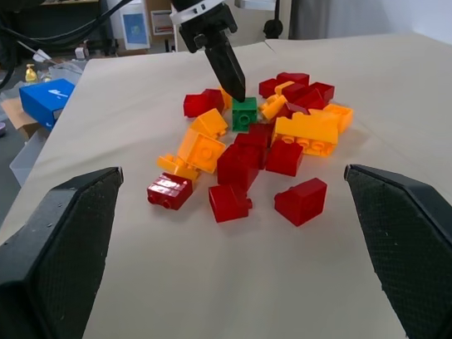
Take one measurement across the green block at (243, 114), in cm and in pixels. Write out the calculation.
Actual span ≈ 2.8 cm
Edge pixels: (233, 114), (257, 114)
Span in the image = 257 − 233 = 24 px
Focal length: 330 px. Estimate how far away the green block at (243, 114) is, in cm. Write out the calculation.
Distance = focal length × actual span ÷ span in the image = 330 × 2.8 ÷ 24 = 38.5 cm
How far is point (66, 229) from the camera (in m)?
0.07
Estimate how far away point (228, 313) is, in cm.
20.3
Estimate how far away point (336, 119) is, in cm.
33.9
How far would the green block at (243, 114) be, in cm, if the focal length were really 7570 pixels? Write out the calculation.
Distance = focal length × actual span ÷ span in the image = 7570 × 2.8 ÷ 24 = 883.2 cm
